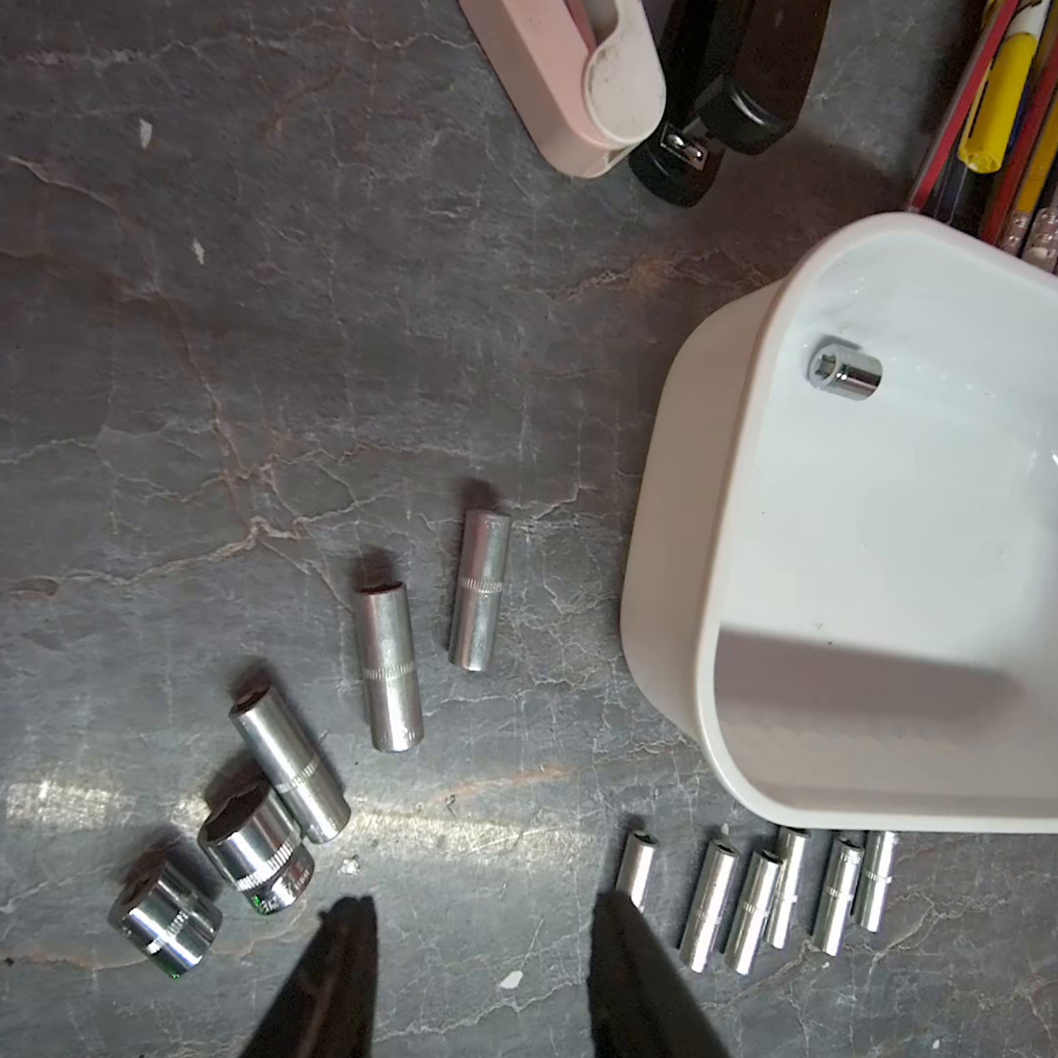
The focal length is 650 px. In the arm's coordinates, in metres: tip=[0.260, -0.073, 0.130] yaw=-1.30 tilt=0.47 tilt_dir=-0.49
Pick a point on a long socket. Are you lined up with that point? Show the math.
Long socket: at (382, 608)
Going straight down, the gripper lands at: (360, 684)
Error right in the image: about 0.006 m
Error up in the image: about 0.023 m
Image right, in the arm's axes = (cos(yaw), sin(yaw)) = (cos(-1.30), sin(-1.30)) = (0.267, -0.964)
Image up, in the arm's axes = (-sin(yaw), cos(yaw)) = (0.964, 0.267)
Move = error right * image right + error up * image up = 0.006 * (0.267, -0.964) + 0.023 * (0.964, 0.267) = (0.024, 0.000) m
New position = tip + move = (0.260, -0.073) + (0.024, 0.000) = (0.284, -0.073) m
Length of the move = sqrt(0.024^2 + 0.000^2) = 0.024 m
Lined up (within 0.02 m)? 0.024 >= 0.02, so no
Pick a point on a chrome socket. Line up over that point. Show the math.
Chrome socket: at (286, 753)
Going straight down, the gripper lands at: (360, 684)
Error right in the image: about -0.023 m
Error up in the image: about -0.016 m
Image right, in the arm's axes = (cos(yaw), sin(yaw)) = (cos(-1.30), sin(-1.30)) = (0.267, -0.964)
Image up, in the arm's axes = (-sin(yaw), cos(yaw)) = (0.964, 0.267)
Move = error right * image right + error up * image up = -0.023 * (0.267, -0.964) + (-0.016) * (0.964, 0.267) = (-0.022, 0.018) m
New position = tip + move = (0.260, -0.073) + (-0.022, 0.018) = (0.238, -0.055) m
Length of the move = sqrt((-0.022)^2 + 0.018^2) = 0.028 m
Lined up before the move (within 0.02 m)? 0.028 >= 0.02, so no
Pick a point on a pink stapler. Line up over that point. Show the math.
Pink stapler: at (568, 39)
Going straight down, the gripper lands at: (360, 684)
Error right in the image: about 0.060 m
Error up in the image: about 0.173 m
Image right, in the arm's axes = (cos(yaw), sin(yaw)) = (cos(-1.30), sin(-1.30)) = (0.267, -0.964)
Image up, in the arm's axes = (-sin(yaw), cos(yaw)) = (0.964, 0.267)
Move = error right * image right + error up * image up = 0.060 * (0.267, -0.964) + 0.173 * (0.964, 0.267) = (0.183, -0.012) m
New position = tip + move = (0.260, -0.073) + (0.183, -0.012) = (0.443, -0.085) m
Length of the move = sqrt(0.183^2 + (-0.012)^2) = 0.183 m
Lined up before the move (within 0.02 m)? 0.183 >= 0.02, so no
